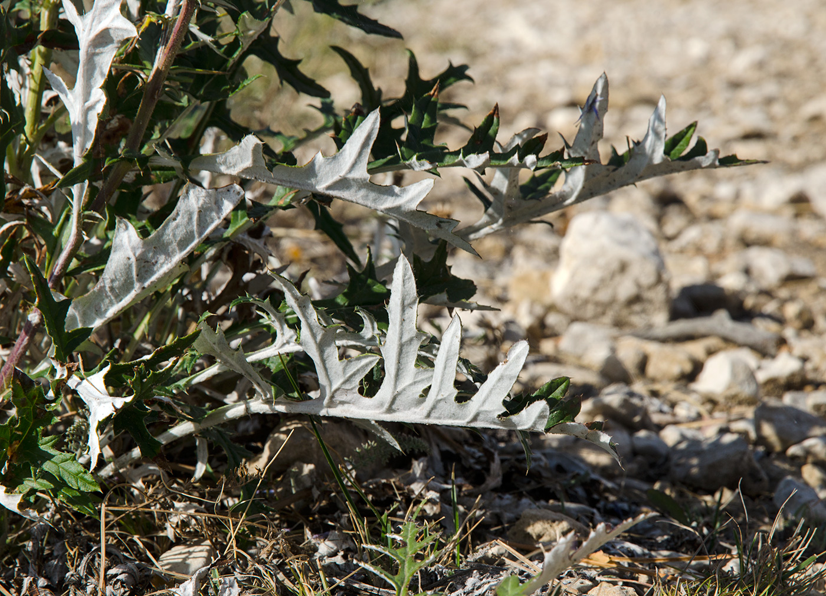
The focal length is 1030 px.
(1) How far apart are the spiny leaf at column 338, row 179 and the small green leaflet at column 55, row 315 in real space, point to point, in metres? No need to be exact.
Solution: 0.13
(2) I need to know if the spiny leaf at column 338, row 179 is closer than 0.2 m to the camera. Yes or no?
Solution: No
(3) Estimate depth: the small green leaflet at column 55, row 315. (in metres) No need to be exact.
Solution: 0.43
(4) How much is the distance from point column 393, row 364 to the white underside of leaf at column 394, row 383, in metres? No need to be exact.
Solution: 0.01
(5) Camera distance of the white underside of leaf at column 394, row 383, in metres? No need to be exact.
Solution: 0.44
